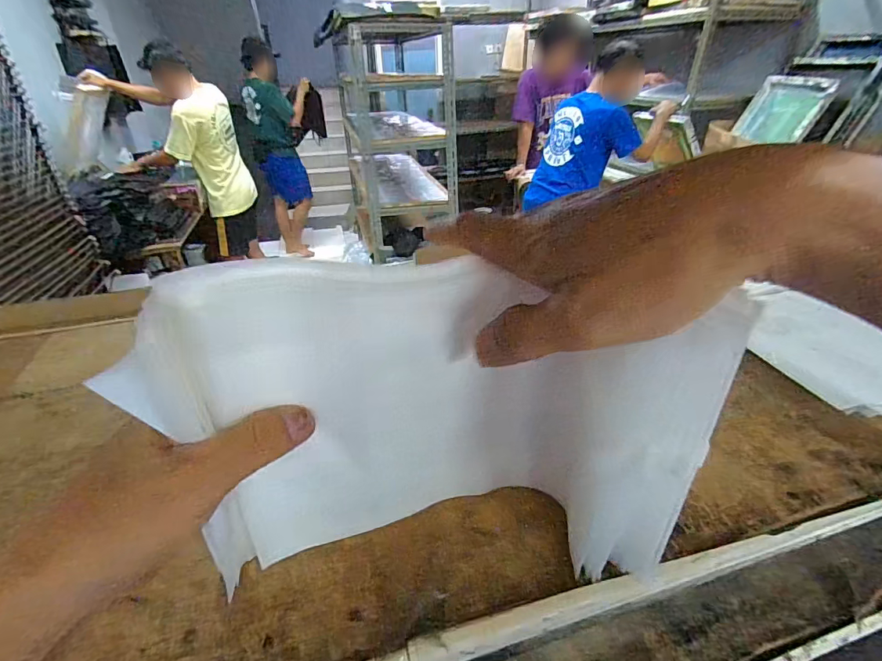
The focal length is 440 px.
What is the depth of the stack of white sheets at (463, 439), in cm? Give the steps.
Edges: (86, 381), (745, 352)
Actual span ~ 34.0 cm
Apparent span = sqrt((745 - 86)**2 + (381 - 352)**2) = 660 px
Depth = focal length * actual span / apparent span = 440 * 34.0 / 660 = 22.7 cm
